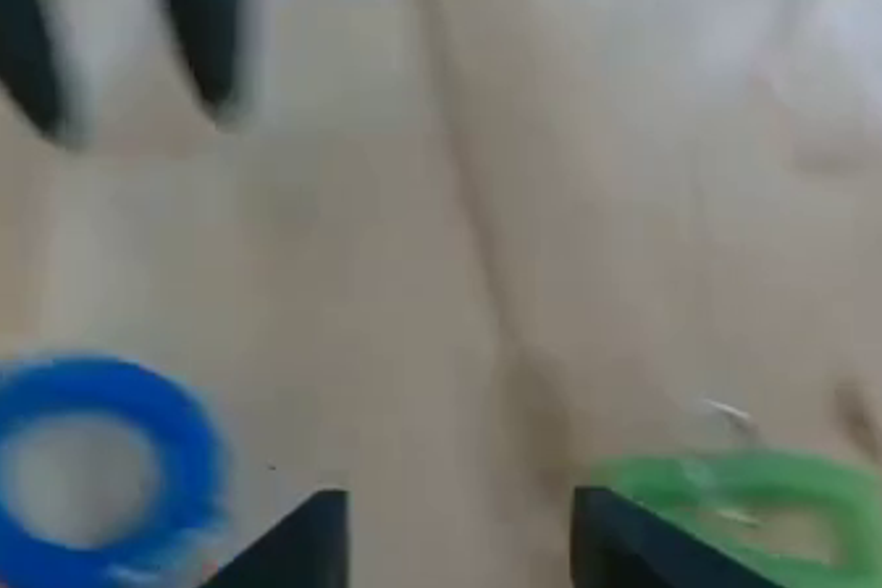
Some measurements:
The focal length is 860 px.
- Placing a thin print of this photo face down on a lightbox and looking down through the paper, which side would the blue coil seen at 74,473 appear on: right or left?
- Right.
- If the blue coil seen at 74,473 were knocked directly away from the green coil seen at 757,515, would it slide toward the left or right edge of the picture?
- Left.
